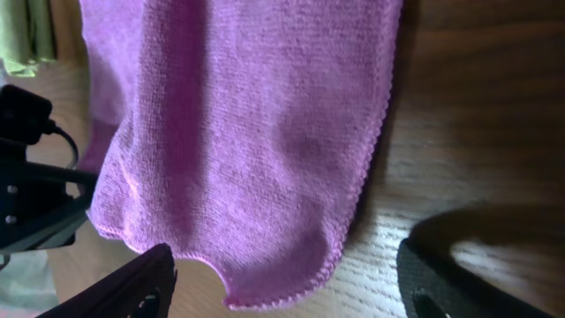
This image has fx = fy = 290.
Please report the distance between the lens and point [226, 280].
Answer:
From where the picture was taken, point [226, 280] is about 0.155 m away.
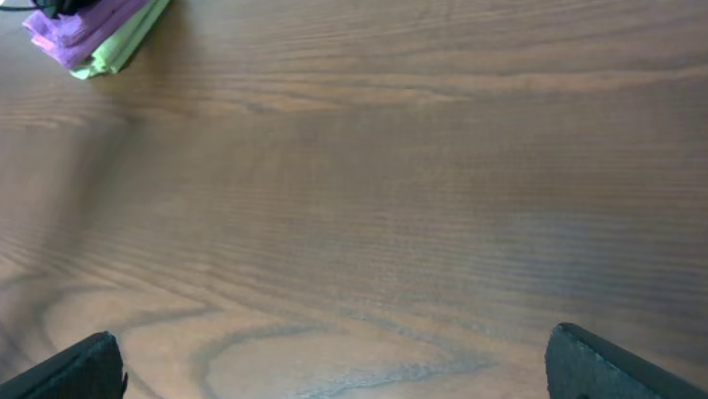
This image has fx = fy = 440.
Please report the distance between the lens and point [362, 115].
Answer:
From where the picture was taken, point [362, 115] is about 0.355 m away.
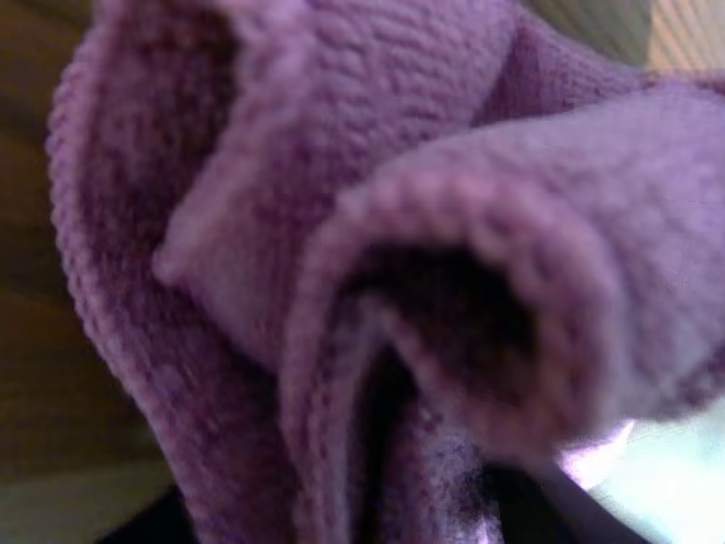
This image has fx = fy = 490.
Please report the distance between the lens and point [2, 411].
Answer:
From where the picture was taken, point [2, 411] is about 0.067 m away.
